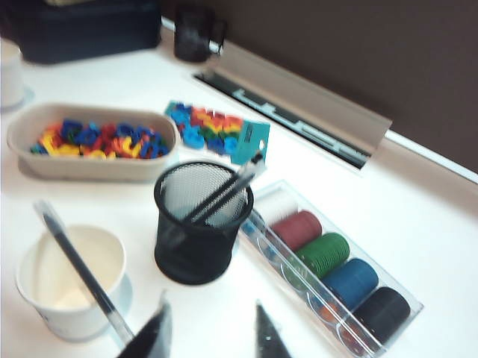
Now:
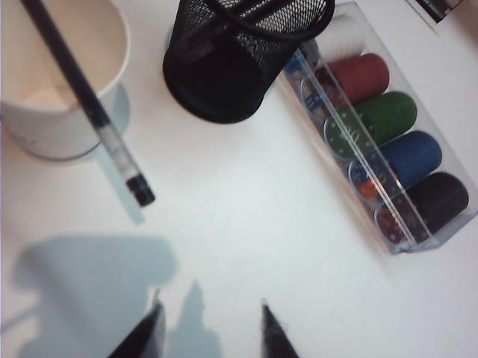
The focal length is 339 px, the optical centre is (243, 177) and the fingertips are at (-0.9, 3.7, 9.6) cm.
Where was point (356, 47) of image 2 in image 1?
[291, 208]
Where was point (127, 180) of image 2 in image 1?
[127, 344]
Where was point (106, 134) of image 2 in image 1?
[113, 317]
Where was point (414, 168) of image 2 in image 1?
[354, 290]
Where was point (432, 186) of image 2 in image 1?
[374, 301]
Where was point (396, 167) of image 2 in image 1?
[338, 293]
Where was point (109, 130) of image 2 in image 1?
[115, 314]
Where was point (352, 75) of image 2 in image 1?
[290, 230]
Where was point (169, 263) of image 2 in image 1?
out of view
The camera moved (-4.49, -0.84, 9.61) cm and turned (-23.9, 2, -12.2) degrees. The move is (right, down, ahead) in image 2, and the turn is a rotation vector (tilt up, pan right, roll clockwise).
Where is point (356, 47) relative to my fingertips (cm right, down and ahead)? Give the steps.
Match in image 1: (291, 208)
Lens distortion: small
Without the rotation = (291, 208) rotated by (23.9, -2, 12.2) degrees = (288, 73)
Disparity in x = 288 - 356 = -68 px
Pixels from centre = 288 - 243 = 45 px
Depth = (focal length * move right - pixels from centre * move ahead) / disparity = (339 * (-4.49) - 45 * 9.61) / (-68) = (-1522.11 - 432.45) / (-68) = -1954.56 / (-68) = 28.7 cm
Right of the camera = (x - centre x) * depth / focal length = (356 - 243) * 28.7 / 339 = 9.6 cm
Down from the camera = (y - centre y) * depth / focal length = (47 - 177) * 28.7 / 339 = -11.0 cm
From the fingertips = (right, down, depth) - fingertips = (9.6, -11.0, 28.7) - (-0.9, 3.7, 9.6) = (10.5, -14.7, 19.1) cm
Would the fingertips close on that exact spot? no
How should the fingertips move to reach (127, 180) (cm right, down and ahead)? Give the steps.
Match in image 1: (127, 344)
Lens distortion: small
Without the rotation = (127, 344) rotated by (23.9, -2, 12.2) degrees = (109, 166)
Disparity in x = 109 - 127 = -18 px
Pixels from centre = 109 - 243 = -134 px
Depth = (focal length * move right - pixels from centre * move ahead) / disparity = (339 * (-4.49) - (-134) * 9.61) / (-18) = (-1522.11 - (-1287.74)) / (-18) = -234.37 / (-18) = 13.0 cm
Right of the camera = (x - centre x) * depth / focal length = (127 - 243) * 13.0 / 339 = -4.4 cm
Down from the camera = (y - centre y) * depth / focal length = (180 - 177) * 13.0 / 339 = 0.1 cm
From the fingertips = (right, down, depth) - fingertips = (-4.4, 0.1, 13.0) - (-0.9, 3.7, 9.6) = (-3.5, -3.6, 3.4) cm
Would the fingertips close on that exact spot? no
